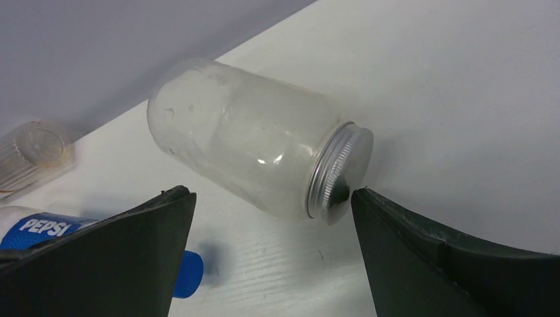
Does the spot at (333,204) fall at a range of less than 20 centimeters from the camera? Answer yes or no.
yes
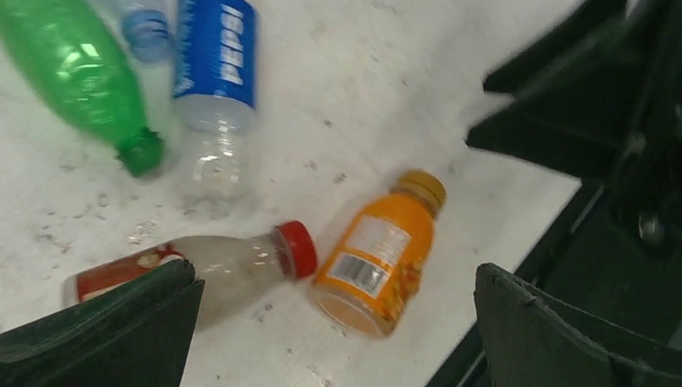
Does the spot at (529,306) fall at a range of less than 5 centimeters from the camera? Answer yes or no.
no
